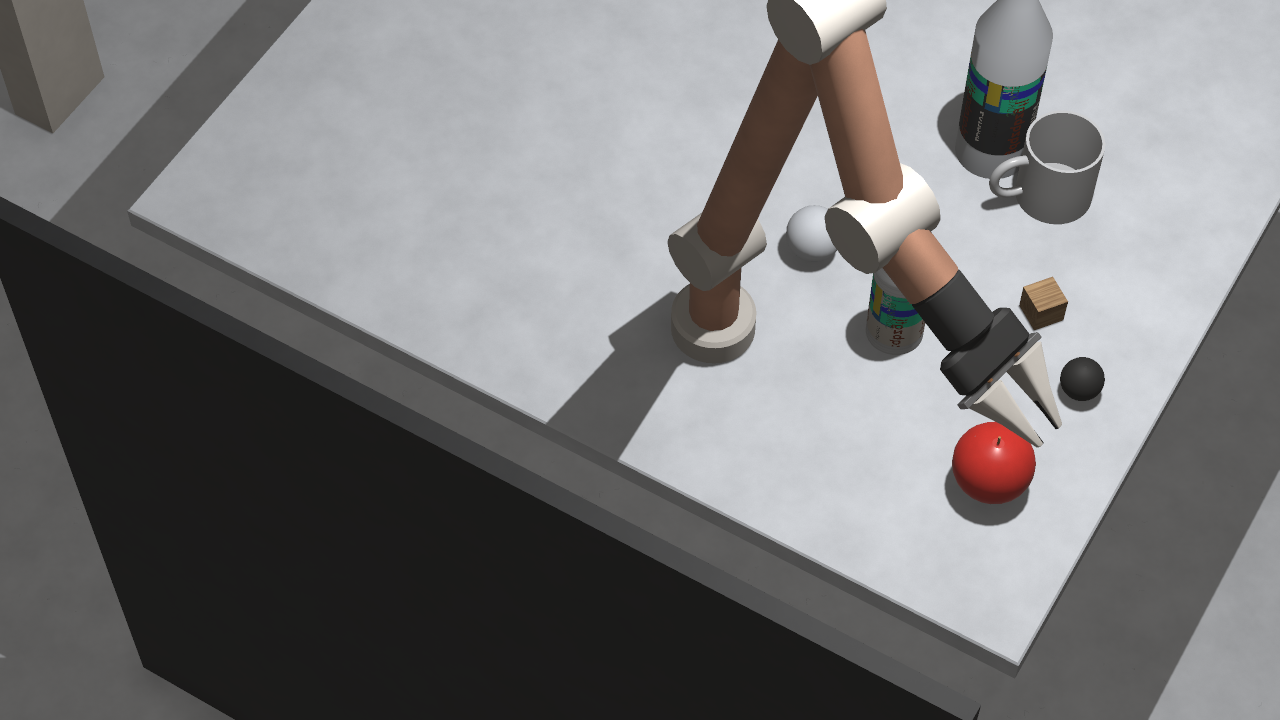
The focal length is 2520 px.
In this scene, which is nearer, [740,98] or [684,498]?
[684,498]

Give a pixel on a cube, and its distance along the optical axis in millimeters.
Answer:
(1043,303), 2479 millimeters

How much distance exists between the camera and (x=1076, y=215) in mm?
2568

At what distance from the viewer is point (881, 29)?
2713mm

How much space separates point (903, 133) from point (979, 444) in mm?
429

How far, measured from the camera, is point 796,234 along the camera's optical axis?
2.510 meters

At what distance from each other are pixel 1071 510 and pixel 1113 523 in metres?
0.902

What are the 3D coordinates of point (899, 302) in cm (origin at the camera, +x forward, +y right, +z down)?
(240.9, 24.8, -5.5)

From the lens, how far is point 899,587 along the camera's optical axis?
92.30 inches

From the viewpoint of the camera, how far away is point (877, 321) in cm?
245.3

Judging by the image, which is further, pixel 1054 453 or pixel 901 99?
pixel 901 99

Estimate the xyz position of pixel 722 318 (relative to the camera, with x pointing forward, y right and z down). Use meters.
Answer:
(2.442, 0.080, -0.040)

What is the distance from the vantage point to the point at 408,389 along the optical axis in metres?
3.376

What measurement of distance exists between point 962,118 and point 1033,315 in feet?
0.739

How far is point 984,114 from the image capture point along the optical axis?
252.5 cm

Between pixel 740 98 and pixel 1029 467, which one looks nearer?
pixel 1029 467

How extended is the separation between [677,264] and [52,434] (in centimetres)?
126.2

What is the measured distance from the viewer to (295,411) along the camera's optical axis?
7.560 feet
